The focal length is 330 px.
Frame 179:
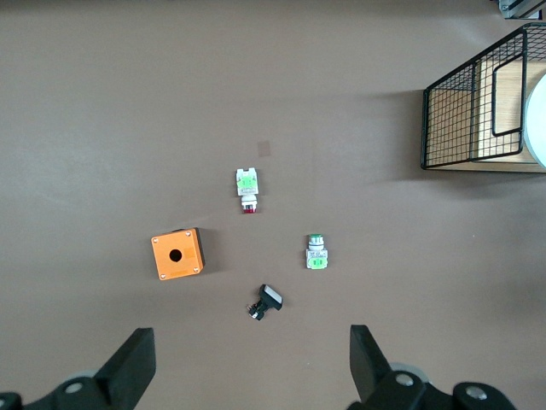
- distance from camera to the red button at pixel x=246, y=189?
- 61.6 cm
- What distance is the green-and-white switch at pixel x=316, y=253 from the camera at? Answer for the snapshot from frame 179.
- 62.7 cm
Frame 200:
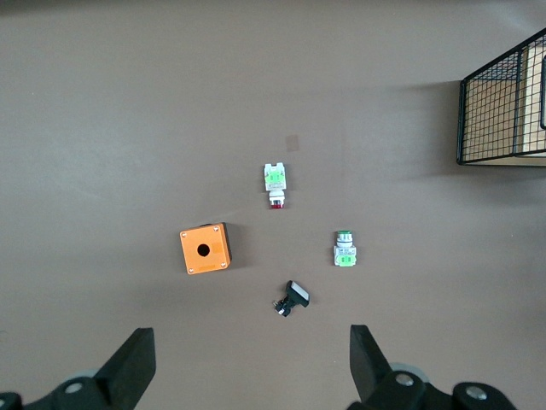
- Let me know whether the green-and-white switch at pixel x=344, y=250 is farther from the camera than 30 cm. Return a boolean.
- true
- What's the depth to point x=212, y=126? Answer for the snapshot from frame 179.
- 62.6 cm
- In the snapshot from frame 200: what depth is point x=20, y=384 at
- 66.4 cm
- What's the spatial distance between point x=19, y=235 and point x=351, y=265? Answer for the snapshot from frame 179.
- 63.8 cm
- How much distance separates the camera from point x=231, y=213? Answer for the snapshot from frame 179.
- 63.7 cm
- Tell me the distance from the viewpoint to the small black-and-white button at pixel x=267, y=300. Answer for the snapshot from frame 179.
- 61.6 cm
